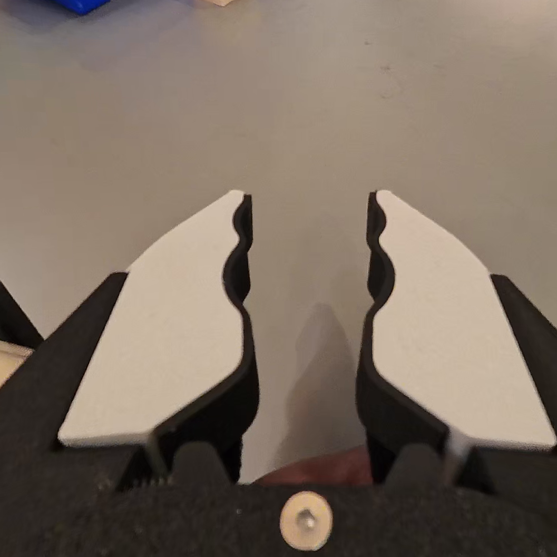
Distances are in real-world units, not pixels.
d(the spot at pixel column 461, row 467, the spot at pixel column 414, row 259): 4.4 cm.
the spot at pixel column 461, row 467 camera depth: 6.6 cm.
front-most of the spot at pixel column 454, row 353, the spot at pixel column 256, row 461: The spot at pixel column 454, row 353.
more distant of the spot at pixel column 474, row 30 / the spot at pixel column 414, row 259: The spot at pixel column 474, row 30.
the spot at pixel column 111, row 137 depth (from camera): 27.4 cm.
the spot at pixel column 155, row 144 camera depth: 26.3 cm.
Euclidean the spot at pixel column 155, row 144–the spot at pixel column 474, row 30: 22.7 cm.
